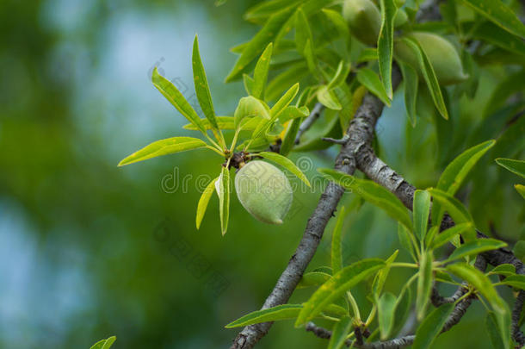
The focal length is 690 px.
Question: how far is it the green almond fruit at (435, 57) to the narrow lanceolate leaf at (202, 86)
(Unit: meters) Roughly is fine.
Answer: They're about 0.14 m apart.

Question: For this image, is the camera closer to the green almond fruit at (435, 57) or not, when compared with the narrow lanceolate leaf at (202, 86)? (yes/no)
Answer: no

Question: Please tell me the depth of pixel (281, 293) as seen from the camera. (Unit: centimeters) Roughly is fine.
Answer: It's roughly 29 cm from the lens.

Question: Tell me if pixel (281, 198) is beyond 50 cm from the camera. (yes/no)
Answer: no

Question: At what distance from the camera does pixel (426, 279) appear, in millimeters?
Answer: Roughly 244 mm from the viewpoint.

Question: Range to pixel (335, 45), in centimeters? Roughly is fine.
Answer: Somewhere near 40 cm.

